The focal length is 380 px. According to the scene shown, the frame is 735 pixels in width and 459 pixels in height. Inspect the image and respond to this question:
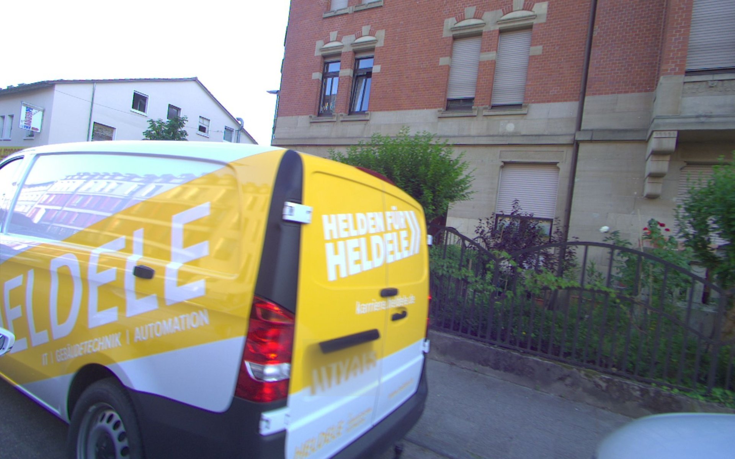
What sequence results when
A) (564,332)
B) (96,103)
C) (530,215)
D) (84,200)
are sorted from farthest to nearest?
(96,103) > (530,215) > (564,332) > (84,200)

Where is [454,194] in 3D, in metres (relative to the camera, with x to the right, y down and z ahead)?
(1.13, -0.57, 4.98)

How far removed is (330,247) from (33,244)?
1.99 meters

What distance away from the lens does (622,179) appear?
8743 mm

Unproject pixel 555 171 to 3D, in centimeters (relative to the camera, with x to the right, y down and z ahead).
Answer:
(489, -173, 991)

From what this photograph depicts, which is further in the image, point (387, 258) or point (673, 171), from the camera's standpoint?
point (673, 171)

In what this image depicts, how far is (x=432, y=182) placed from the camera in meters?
4.70

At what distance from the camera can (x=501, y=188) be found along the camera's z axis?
34.6 feet

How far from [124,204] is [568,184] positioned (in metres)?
9.92

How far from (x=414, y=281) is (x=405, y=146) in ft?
8.41

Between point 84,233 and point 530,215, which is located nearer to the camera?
point 84,233

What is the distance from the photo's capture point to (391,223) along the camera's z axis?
2226 millimetres

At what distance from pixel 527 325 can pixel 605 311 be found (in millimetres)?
842

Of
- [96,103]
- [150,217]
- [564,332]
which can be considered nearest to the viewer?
[150,217]

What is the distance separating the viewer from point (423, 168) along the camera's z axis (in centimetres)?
497

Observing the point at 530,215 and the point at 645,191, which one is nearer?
the point at 645,191

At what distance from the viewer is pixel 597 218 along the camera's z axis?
29.3 feet

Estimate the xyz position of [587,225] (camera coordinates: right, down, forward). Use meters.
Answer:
(5.22, -0.32, 9.05)

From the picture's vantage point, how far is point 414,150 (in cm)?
511

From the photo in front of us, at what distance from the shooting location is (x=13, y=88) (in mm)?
29382

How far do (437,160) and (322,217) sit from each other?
326 centimetres

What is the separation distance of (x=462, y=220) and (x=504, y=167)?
1806mm

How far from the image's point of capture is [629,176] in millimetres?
8690
